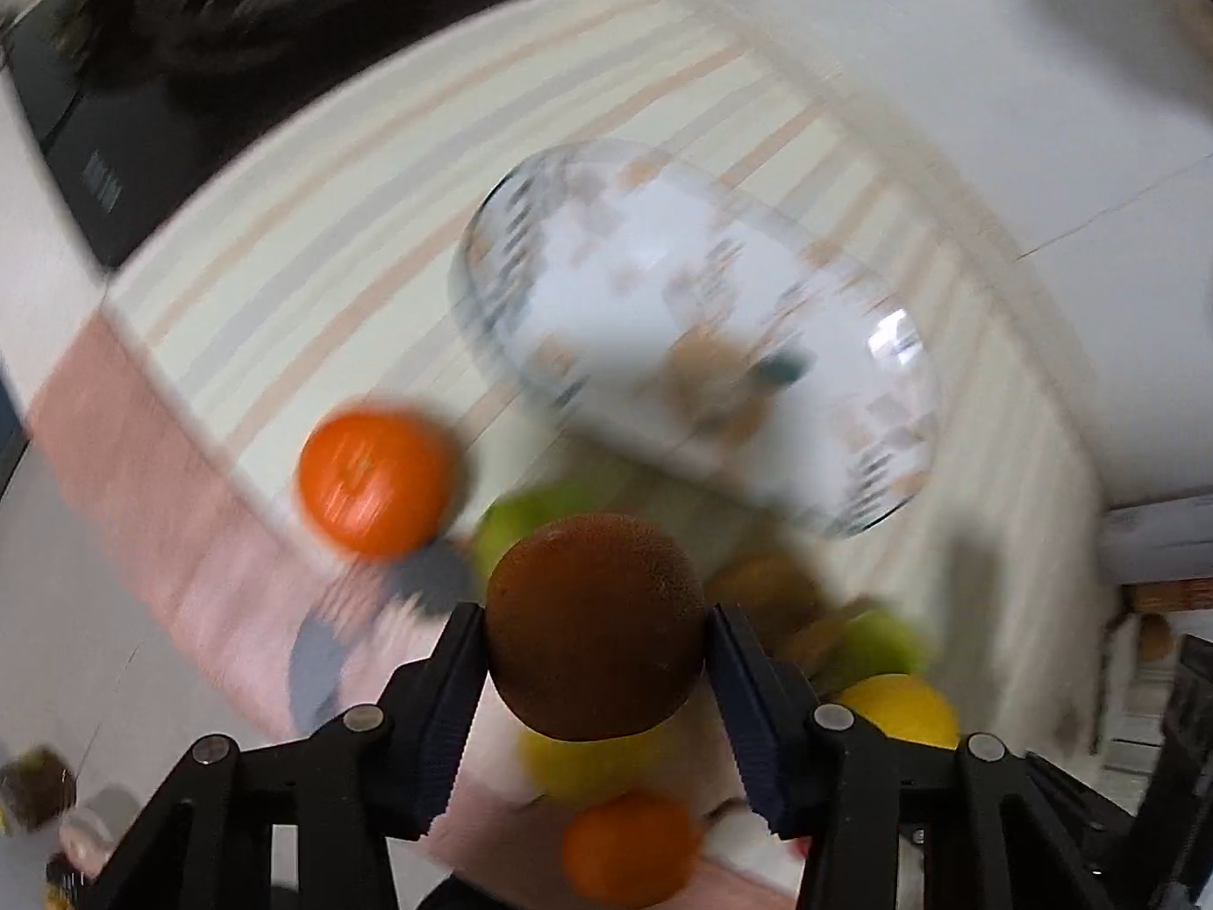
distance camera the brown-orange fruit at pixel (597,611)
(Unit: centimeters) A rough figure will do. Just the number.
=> 11
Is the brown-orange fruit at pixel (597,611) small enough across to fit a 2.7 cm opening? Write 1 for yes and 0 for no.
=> 0
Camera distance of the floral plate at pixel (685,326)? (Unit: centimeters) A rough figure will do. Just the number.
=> 27
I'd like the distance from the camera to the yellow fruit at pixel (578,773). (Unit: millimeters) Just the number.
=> 186
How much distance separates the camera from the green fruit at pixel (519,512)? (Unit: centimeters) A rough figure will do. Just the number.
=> 20
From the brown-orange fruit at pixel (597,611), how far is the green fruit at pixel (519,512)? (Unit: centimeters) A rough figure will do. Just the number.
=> 9
